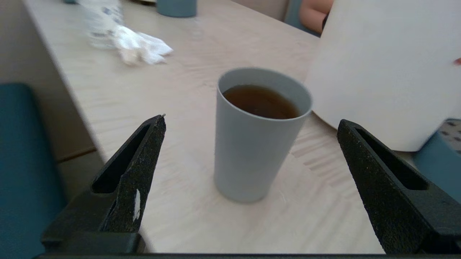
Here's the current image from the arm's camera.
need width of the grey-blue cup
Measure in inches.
It measures about 2.7 in.

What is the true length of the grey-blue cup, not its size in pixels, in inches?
Somewhere around 5.3 in.

